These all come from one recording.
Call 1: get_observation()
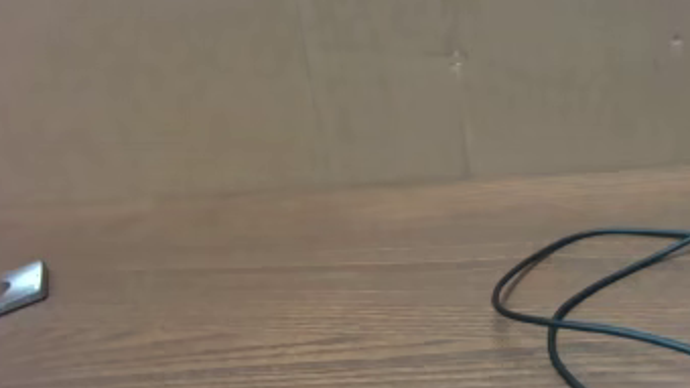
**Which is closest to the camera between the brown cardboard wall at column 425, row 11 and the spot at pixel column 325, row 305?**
The spot at pixel column 325, row 305.

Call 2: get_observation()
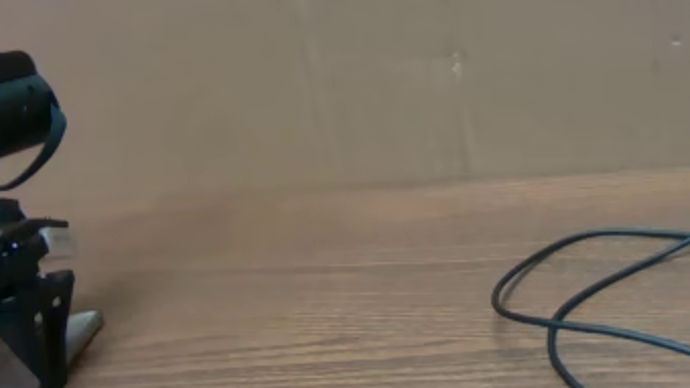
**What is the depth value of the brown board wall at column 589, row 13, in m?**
Approximately 0.544 meters.

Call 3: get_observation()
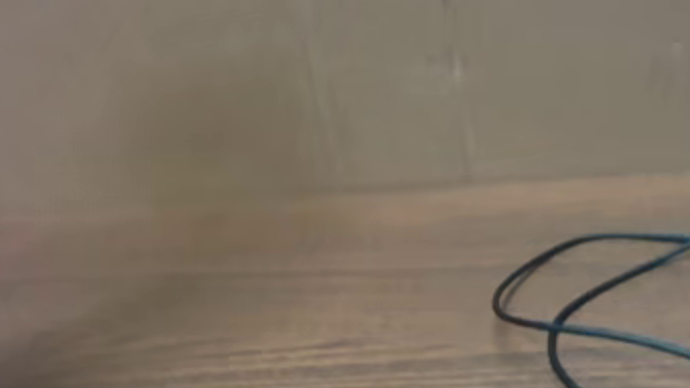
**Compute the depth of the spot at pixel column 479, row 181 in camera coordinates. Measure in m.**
Approximately 0.641 meters.

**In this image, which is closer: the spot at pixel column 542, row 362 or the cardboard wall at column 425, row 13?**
The spot at pixel column 542, row 362.

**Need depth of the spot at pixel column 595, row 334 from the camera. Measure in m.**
Approximately 0.387 meters.

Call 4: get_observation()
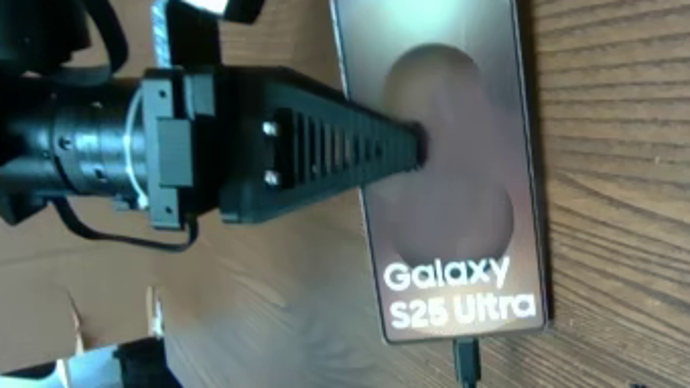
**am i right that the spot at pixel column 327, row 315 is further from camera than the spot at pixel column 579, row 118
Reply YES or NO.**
YES.

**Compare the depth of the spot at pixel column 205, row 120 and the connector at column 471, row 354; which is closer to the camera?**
The spot at pixel column 205, row 120.

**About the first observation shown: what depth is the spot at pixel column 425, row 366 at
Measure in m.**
Approximately 0.399 meters.

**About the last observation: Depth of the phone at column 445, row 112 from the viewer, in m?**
Approximately 0.288 meters.

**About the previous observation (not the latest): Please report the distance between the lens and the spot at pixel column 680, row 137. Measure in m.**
Approximately 0.553 meters.

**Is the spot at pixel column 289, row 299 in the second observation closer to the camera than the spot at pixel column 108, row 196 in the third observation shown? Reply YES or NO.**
YES.

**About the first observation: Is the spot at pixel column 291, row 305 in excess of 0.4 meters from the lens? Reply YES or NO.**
YES.

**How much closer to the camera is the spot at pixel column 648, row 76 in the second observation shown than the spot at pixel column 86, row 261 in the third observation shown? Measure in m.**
0.143 meters.

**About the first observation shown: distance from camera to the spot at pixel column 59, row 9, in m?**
Approximately 0.751 meters.

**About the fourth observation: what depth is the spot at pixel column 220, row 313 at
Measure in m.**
Approximately 0.747 meters.

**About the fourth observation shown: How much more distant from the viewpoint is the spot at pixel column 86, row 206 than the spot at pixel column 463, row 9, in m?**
Approximately 0.663 meters.

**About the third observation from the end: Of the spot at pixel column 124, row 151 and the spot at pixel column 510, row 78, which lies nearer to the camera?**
The spot at pixel column 510, row 78.

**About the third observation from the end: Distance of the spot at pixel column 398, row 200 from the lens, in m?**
Approximately 0.640 meters.

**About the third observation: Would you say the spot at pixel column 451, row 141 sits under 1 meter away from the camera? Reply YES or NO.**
YES.

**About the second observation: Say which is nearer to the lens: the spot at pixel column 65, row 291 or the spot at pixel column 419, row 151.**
The spot at pixel column 65, row 291.

